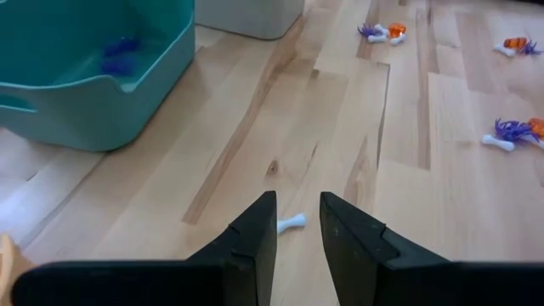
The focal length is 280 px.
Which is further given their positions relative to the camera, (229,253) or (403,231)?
(403,231)

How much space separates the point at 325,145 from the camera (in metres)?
0.248

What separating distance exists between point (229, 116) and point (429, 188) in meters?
0.187

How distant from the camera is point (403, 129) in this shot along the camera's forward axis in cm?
26.4

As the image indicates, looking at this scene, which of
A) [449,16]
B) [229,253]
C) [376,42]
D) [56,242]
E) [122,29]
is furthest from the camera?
[449,16]

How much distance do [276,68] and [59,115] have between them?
216 millimetres

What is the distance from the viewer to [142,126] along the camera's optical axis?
24.6 centimetres

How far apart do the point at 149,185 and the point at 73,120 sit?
0.227ft

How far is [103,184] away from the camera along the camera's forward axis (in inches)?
8.54

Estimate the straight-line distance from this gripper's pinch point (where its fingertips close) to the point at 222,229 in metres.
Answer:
0.104

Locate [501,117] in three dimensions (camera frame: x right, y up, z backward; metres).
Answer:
(0.232, 0.038, -0.277)

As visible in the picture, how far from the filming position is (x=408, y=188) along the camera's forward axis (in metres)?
0.221

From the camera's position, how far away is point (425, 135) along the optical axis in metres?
0.259

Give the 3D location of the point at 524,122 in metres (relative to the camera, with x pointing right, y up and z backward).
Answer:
(0.244, 0.032, -0.267)

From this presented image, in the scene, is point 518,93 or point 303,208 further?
point 518,93

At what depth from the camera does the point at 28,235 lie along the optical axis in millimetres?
189

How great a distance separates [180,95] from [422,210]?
0.248 m

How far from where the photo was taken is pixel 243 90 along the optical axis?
0.968ft

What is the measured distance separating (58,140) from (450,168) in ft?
1.072

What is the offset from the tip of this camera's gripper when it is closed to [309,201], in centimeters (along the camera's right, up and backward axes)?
(1.7, -1.7, -10.2)

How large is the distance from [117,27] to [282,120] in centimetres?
24.5

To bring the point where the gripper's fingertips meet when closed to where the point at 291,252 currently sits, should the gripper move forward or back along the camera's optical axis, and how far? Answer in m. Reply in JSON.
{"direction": "forward", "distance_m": 0.077}

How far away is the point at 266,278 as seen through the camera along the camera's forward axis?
0.073 m

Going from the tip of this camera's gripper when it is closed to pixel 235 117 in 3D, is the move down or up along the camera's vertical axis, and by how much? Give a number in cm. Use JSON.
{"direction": "up", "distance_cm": 5.6}

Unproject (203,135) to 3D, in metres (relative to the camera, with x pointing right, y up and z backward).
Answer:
(-0.065, 0.018, -0.253)

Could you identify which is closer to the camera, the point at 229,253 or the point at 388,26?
the point at 229,253

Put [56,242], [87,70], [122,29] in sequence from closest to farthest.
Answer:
[56,242]
[87,70]
[122,29]
